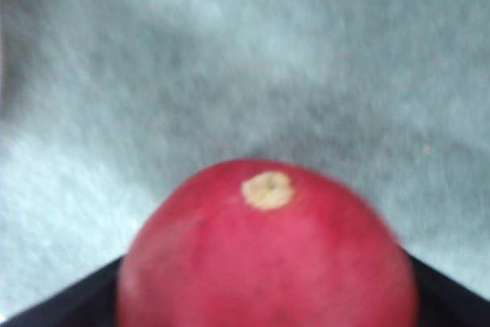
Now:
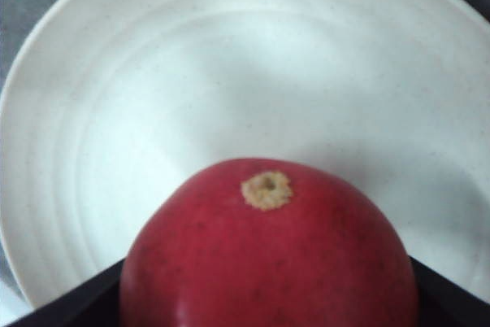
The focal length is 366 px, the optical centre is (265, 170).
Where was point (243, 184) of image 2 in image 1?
moved
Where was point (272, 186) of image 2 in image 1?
moved
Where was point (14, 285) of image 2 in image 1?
out of view
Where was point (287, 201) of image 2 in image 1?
moved
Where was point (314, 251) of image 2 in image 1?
moved
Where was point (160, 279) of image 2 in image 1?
on the gripper
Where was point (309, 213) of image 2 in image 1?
moved
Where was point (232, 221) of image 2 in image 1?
moved
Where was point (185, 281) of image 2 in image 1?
moved
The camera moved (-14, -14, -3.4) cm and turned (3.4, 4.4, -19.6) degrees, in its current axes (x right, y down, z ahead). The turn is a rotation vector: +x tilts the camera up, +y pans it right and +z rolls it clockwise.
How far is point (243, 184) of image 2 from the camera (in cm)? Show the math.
Same point in image 1: it moved, so can't triangulate
Depth ~ 8.4 cm
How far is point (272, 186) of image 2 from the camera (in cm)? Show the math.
Same point in image 1: it moved, so can't triangulate
Depth ~ 8.4 cm
